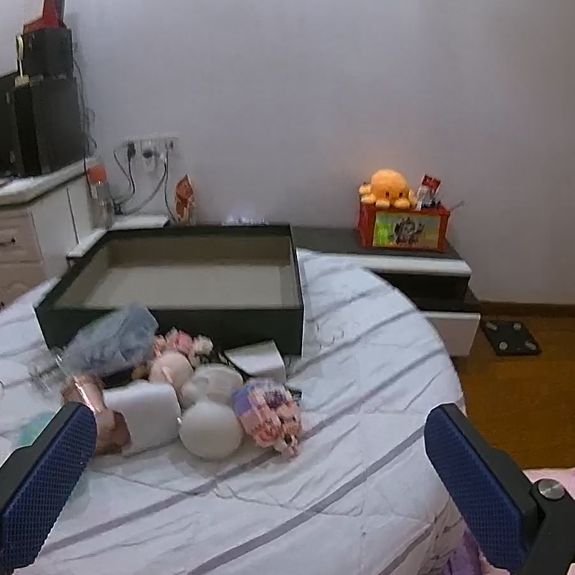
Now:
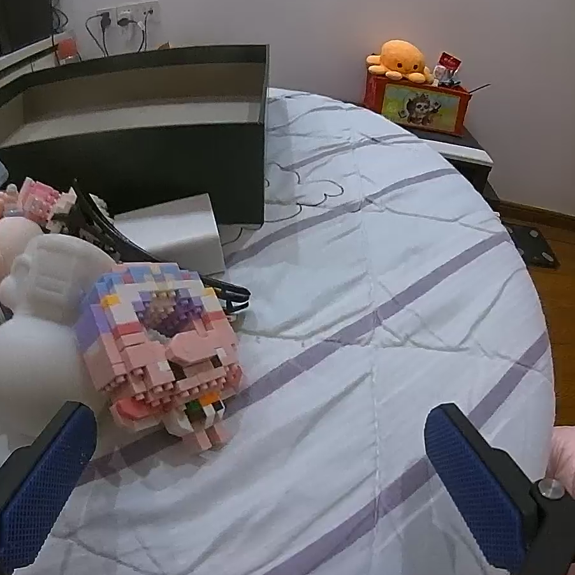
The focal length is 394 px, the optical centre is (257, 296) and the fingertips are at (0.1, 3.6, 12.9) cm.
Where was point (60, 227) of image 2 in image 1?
[202, 359]
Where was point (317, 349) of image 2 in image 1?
[335, 416]
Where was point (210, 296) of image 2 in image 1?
[287, 394]
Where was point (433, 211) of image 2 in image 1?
[395, 341]
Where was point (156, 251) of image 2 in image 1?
[253, 372]
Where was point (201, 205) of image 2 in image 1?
[271, 348]
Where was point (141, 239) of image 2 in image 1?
[244, 366]
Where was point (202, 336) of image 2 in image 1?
[288, 408]
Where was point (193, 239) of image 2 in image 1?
[271, 366]
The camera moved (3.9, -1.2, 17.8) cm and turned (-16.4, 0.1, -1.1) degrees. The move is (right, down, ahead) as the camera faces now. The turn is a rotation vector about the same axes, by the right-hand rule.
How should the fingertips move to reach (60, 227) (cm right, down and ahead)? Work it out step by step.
In image 1: (202, 359)
Lens distortion: too large to triangulate
Depth ≈ 16.3 cm
Right of the camera ≈ -9.1 cm
Down from the camera ≈ -3.2 cm
Offset = (right, down, depth) - fingertips = (-9.1, -3.2, 16.3) - (0.1, 3.6, 12.9) = (-9.2, -6.8, 3.4) cm
Between the fingers? no
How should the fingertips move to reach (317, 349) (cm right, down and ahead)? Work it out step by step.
In image 1: (335, 416)
Lens distortion: too large to triangulate
Depth ≈ 14.7 cm
Right of the camera = (x - centre x) · depth / focal length = (317 - 257) · 14.7 / 394 = 2.2 cm
Down from the camera = (y - centre y) · depth / focal length = (349 - 296) · 14.7 / 394 = 2.0 cm
Offset = (right, down, depth) - fingertips = (2.2, 2.0, 14.7) - (0.1, 3.6, 12.9) = (2.1, -1.6, 1.8) cm
Between the fingers? no
